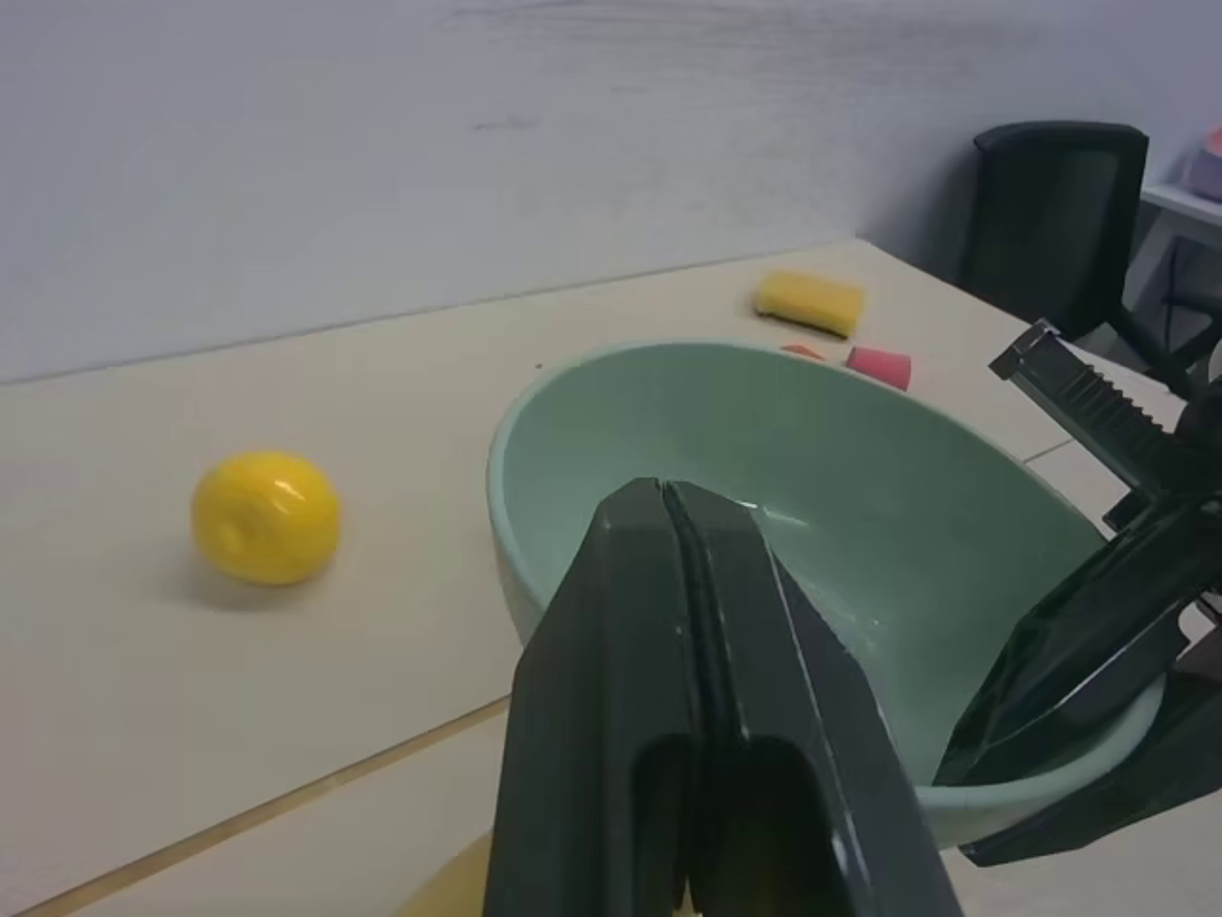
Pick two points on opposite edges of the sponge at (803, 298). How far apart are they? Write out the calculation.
Actual size ≈ 9.4 cm
Edge pixels: (759, 287), (860, 314)
Size in pixels = √((860 - 759)² + (314 - 287)²) = 105 px
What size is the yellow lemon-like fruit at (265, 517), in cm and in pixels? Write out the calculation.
Actual size ≈ 6.2 cm
Edge pixels: (193, 517), (338, 517)
Size in pixels = 338 - 193 = 145 px
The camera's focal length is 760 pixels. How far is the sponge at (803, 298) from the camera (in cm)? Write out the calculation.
Depth = focal length × actual size / size in pixels = 760 × 9.4 / 105 = 68.0 cm
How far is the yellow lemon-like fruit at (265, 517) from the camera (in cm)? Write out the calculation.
Depth = focal length × actual size / size in pixels = 760 × 6.2 / 145 = 32.5 cm
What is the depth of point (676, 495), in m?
0.08
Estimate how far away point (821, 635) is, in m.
0.07
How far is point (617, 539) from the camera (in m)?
0.07
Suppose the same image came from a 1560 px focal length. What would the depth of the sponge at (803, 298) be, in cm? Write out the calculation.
Depth = focal length × actual size / size in pixels = 1560 × 9.4 / 105 = 139.7 cm
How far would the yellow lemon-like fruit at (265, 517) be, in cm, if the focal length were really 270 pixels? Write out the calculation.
Depth = focal length × actual size / size in pixels = 270 × 6.2 / 145 = 11.5 cm
